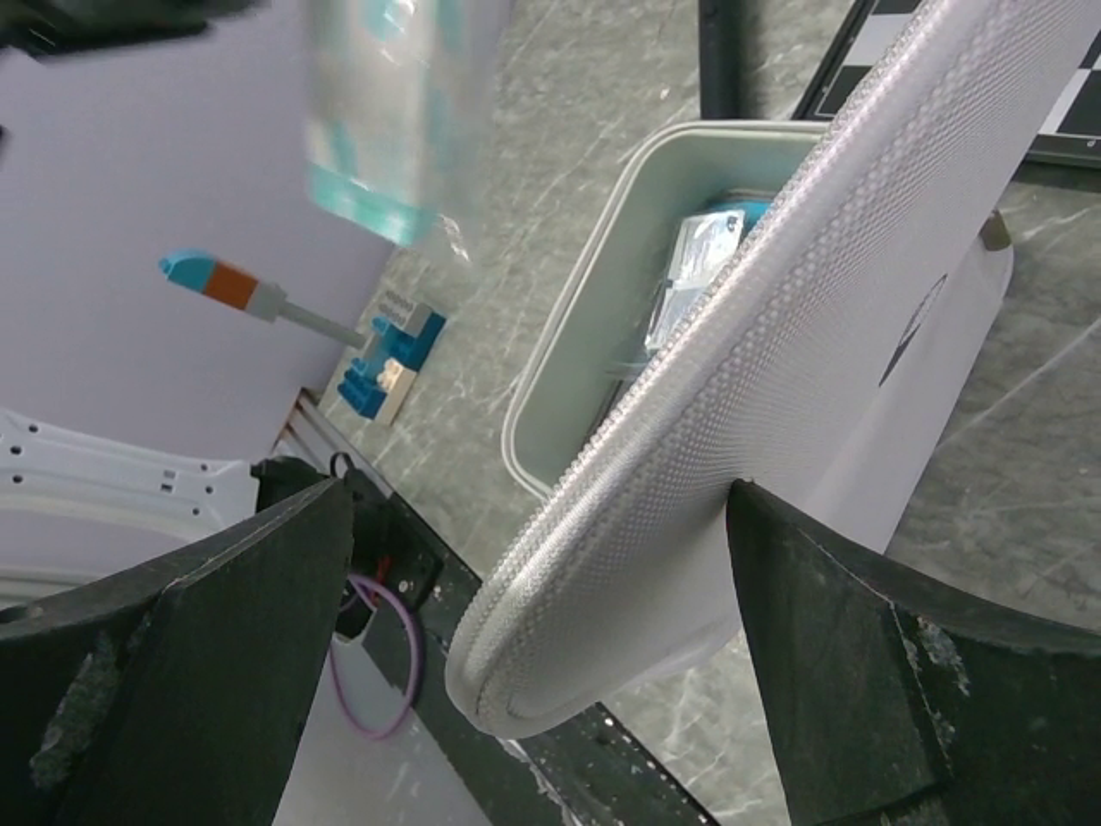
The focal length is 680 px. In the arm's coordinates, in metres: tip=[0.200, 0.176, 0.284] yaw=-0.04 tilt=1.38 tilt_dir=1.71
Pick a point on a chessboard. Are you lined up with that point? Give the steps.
Chessboard: at (1069, 138)
Where the gripper would land if lowered vertically: (925, 620)
Error right in the image ≈ 0.120 m
Error up in the image ≈ 0.219 m
Image right, in the arm's axes = (cos(yaw), sin(yaw)) = (cos(-0.04), sin(-0.04)) = (0.999, -0.040)
Image up, in the arm's axes = (-sin(yaw), cos(yaw)) = (0.040, 0.999)
Move = error right × image right + error up × image up = 0.120 × (0.999, -0.040) + 0.219 × (0.040, 0.999) = (0.129, 0.214) m
New position = tip + move = (0.200, 0.176) + (0.129, 0.214) = (0.329, 0.390) m
Length of the move = √(0.129² + 0.214²) = 0.250 m
Lined up (within 0.02 m)? 0.250 ≥ 0.02, so no
